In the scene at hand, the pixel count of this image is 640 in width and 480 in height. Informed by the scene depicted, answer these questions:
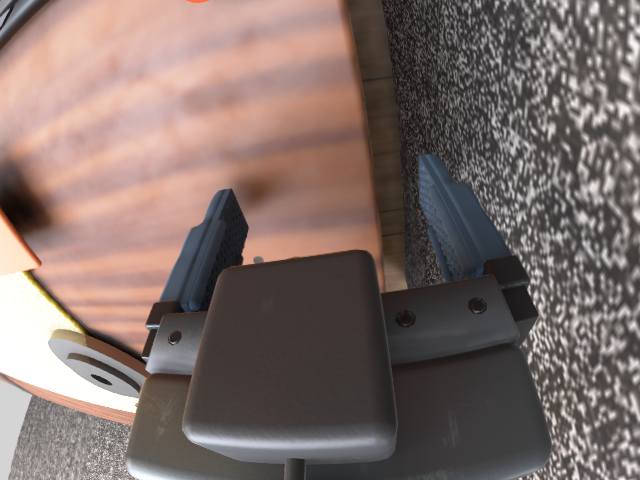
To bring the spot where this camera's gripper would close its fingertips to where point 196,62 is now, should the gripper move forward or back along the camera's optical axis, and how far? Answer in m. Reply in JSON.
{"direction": "back", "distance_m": 0.037}

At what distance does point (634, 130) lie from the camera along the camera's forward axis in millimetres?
96

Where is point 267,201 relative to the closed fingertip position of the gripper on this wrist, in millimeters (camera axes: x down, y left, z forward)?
(2, 34, 17)

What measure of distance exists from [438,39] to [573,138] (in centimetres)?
30.2

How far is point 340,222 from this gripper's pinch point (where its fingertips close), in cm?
3.2

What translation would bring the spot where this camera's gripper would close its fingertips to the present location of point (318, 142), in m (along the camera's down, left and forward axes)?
(-0.025, 0.005, -0.007)

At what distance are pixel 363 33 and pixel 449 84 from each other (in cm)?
46.1

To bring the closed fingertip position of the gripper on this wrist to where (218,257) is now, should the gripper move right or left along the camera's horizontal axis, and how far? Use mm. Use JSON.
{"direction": "left", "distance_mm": 47}

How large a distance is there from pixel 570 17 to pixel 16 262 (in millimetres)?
436

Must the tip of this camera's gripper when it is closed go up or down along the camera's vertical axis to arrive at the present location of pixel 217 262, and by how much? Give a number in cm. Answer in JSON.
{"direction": "down", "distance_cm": 3.4}

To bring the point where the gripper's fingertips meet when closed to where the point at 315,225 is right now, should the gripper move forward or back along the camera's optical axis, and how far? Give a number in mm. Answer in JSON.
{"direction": "forward", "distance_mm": 29}

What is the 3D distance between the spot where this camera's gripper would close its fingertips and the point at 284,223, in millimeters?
41

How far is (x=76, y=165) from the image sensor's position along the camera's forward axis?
0.151 metres

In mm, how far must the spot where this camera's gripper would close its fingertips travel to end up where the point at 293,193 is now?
23

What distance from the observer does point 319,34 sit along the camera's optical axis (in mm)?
113

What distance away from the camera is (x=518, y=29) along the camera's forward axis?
0.175 meters

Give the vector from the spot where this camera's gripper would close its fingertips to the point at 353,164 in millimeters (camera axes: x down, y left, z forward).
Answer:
(-15, -14, 1)

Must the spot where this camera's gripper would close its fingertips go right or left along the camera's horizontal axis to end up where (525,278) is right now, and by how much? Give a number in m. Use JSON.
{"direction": "right", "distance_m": 0.056}

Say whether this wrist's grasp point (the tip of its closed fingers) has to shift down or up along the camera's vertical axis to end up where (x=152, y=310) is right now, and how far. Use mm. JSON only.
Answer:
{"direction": "down", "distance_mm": 49}

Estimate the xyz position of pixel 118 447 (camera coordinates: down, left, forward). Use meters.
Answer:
(1.271, 1.234, 1.295)
